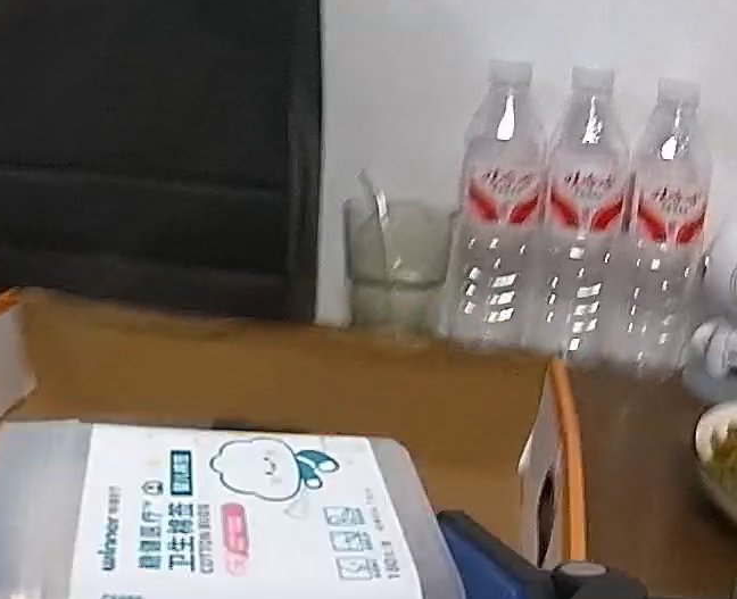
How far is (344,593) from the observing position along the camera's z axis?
4.40 inches

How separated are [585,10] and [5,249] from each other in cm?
49.5

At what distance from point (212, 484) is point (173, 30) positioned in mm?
514

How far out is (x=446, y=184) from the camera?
68.0 cm

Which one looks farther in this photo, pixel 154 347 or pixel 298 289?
pixel 298 289

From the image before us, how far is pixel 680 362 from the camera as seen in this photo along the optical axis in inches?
25.75

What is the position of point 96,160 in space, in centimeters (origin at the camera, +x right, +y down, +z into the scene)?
(-20.1, -10.5, 60.4)

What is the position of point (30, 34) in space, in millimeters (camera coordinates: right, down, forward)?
(-252, -206, 588)

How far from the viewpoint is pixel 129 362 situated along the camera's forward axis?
0.502 metres

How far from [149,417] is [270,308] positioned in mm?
138

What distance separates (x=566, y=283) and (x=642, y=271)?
0.060m

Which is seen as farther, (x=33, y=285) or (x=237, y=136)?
(x=33, y=285)

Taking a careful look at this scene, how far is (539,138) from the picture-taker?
624mm

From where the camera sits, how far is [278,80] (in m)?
0.564

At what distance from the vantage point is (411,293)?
0.658 meters

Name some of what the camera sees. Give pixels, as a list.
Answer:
- clear plastic cotton-swab tub [212,585]

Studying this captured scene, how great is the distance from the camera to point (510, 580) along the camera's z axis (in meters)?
0.116

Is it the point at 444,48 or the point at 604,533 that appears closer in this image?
the point at 604,533
